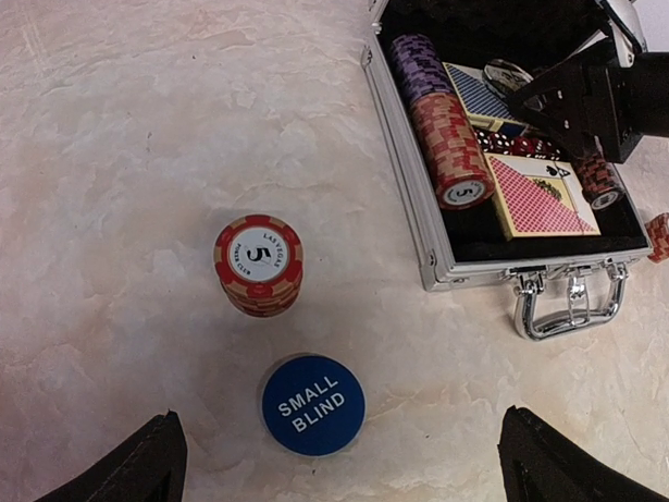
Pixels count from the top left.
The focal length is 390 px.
(1) If I'm looking through this camera, how far away is the surface at column 503, row 217? Use meters.
Solution: 0.222
(2) What's the length of the vector from the surface at column 430, row 185 to the surface at column 509, row 479? Use meters.
Solution: 0.156
(3) Seen from the camera, which is farther off, the surface at column 509, row 479 or the surface at column 288, row 270?
Solution: surface at column 288, row 270
(4) Which is farther away in this picture, the surface at column 430, row 185 or the surface at column 327, row 438?
Solution: surface at column 430, row 185
(5) Length of the straight line joining the surface at column 62, row 147 and the surface at column 503, row 217? Use meters.
Solution: 0.290
(6) the depth at the surface at column 62, row 147? Use meters.
Solution: 0.206
(7) What depth does the camera see the surface at column 148, row 302 at? Use meters.
Solution: 0.179
